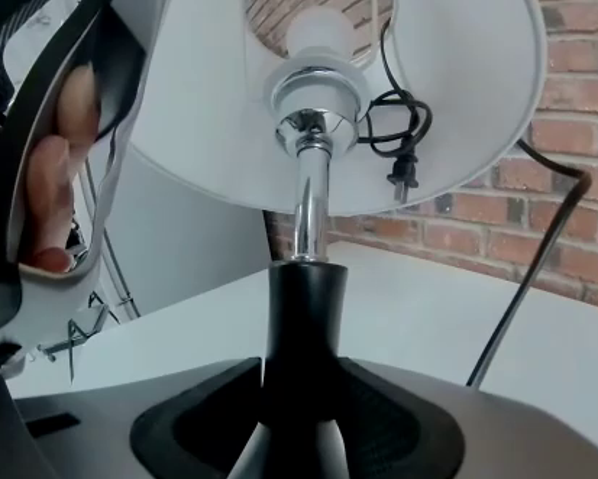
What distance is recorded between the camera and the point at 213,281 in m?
0.684

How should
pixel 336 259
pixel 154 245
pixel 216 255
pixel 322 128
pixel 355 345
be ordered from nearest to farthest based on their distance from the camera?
pixel 322 128, pixel 355 345, pixel 336 259, pixel 154 245, pixel 216 255

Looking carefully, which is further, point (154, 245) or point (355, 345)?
point (154, 245)

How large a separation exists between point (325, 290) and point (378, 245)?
43.8 centimetres

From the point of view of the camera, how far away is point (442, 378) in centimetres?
16.2

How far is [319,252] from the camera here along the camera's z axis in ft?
0.321

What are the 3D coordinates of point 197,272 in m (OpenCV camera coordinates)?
(-0.320, 0.103, 0.647)

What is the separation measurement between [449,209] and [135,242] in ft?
2.446

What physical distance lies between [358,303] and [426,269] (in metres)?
0.160

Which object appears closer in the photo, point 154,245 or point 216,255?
point 154,245

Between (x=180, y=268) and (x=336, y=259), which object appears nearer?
(x=336, y=259)

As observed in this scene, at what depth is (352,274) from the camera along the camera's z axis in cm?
39.7

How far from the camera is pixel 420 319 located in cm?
24.8

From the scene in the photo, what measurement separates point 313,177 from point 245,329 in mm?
249

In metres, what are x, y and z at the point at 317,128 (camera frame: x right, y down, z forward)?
(0.009, -0.056, 0.104)

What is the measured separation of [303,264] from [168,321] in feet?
1.093

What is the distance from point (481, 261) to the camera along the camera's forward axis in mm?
317

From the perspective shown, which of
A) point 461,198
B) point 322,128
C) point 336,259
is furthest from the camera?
point 336,259

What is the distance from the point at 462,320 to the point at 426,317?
47mm

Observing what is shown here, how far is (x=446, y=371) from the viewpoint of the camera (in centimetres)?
16.8

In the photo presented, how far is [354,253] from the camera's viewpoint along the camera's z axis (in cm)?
48.8

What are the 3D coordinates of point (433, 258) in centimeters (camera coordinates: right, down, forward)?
(26.6, 3.5, 39.1)

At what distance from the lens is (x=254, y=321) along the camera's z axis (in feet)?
0.970
